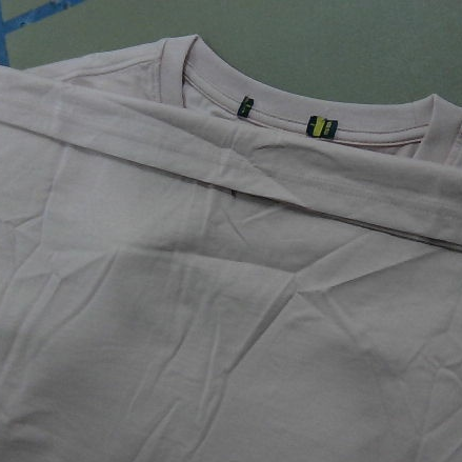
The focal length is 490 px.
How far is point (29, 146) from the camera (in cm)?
34.6
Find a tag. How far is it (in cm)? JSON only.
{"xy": [321, 128], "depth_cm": 29.1}
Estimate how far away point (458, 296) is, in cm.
26.5
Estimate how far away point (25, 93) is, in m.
0.348
